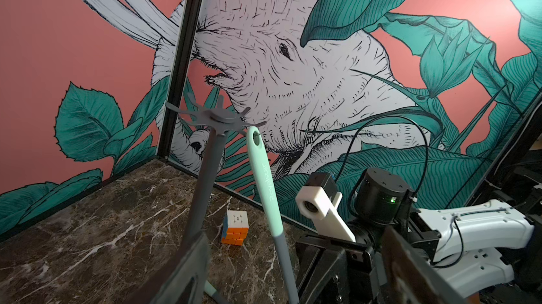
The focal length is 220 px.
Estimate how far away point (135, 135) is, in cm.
68.0
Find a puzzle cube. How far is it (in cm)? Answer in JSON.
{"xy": [235, 218], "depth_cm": 57.4}
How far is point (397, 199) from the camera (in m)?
0.292
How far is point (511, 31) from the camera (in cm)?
55.4
